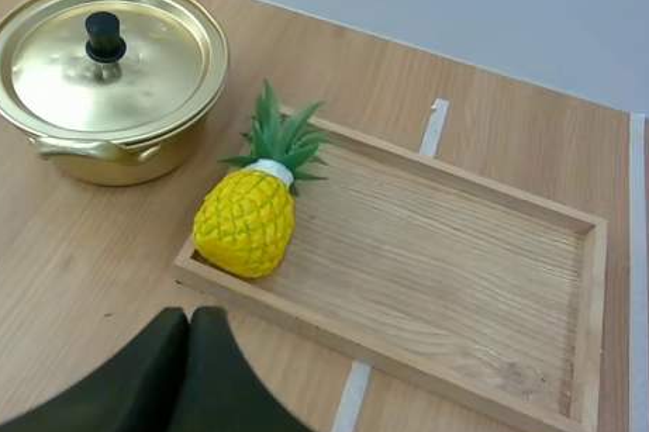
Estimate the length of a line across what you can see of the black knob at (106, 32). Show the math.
True size ≈ 3.4 cm
Endpoints: (106, 11), (106, 62)
Size in the image = 62 − 11 = 51 px
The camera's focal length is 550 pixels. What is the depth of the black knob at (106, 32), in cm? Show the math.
Distance from the camera = focal length × true size ÷ size in the image = 550 × 3.4 ÷ 51 = 36.7 cm
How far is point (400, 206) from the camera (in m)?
0.400
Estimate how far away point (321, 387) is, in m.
0.331
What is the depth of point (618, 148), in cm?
45.6
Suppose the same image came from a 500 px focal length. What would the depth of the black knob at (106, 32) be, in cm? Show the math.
Distance from the camera = focal length × true size ÷ size in the image = 500 × 3.4 ÷ 51 = 33.3 cm
